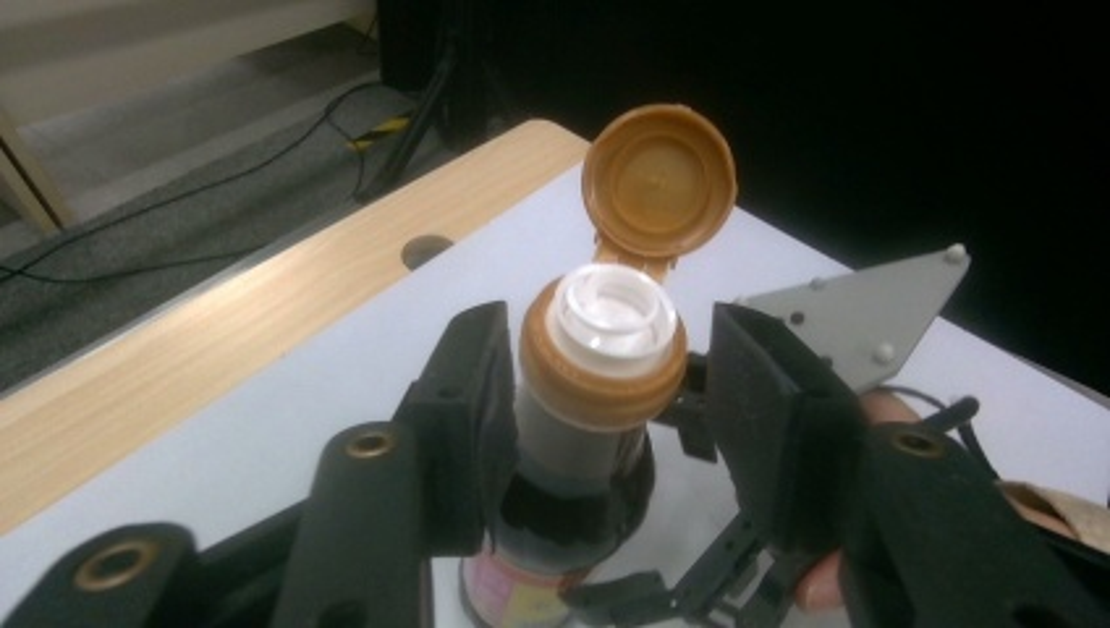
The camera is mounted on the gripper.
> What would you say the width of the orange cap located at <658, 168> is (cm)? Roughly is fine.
4 cm
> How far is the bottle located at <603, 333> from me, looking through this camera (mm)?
129 mm
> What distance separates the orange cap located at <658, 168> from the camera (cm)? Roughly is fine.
15 cm
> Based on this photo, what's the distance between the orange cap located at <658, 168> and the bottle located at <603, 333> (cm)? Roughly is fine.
5 cm
